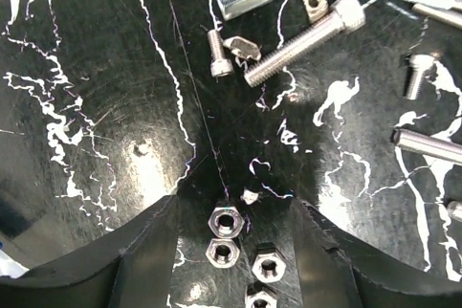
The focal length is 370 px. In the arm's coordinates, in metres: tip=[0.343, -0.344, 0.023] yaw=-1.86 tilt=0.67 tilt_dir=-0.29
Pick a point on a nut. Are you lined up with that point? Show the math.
Nut: at (222, 251)
Going straight down, the gripper lands at: (234, 203)
Gap right in the picture ≈ -0.006 m
Gap up in the picture ≈ -0.023 m
Picture right, in the arm's axes = (cos(yaw), sin(yaw)) = (cos(-1.86), sin(-1.86)) = (-0.285, -0.958)
Picture up, in the arm's axes = (-sin(yaw), cos(yaw)) = (0.958, -0.285)
Move = gap right · picture right + gap up · picture up = -0.006 · (-0.285, -0.958) + (-0.023) · (0.958, -0.285) = (-0.020, 0.012) m
Target = tip + move = (0.343, -0.344) + (-0.020, 0.012) = (0.323, -0.332) m
Distance to move = √((-0.020)² + 0.012²) = 0.023 m
Lined up (within 0.02 m)? 0.023 ≥ 0.02, so no
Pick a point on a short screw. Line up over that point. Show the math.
Short screw: at (222, 67)
Going straight down, the gripper lands at: (234, 203)
Gap right in the picture ≈ -0.005 m
Gap up in the picture ≈ 0.055 m
Picture right, in the arm's axes = (cos(yaw), sin(yaw)) = (cos(-1.86), sin(-1.86)) = (-0.285, -0.958)
Picture up, in the arm's axes = (-sin(yaw), cos(yaw)) = (0.958, -0.285)
Move = gap right · picture right + gap up · picture up = -0.005 · (-0.285, -0.958) + 0.055 · (0.958, -0.285) = (0.054, -0.011) m
Target = tip + move = (0.343, -0.344) + (0.054, -0.011) = (0.397, -0.355) m
Distance to move = √(0.054² + (-0.011)²) = 0.055 m
Lined up before moving (within 0.02 m)? 0.055 ≥ 0.02, so no
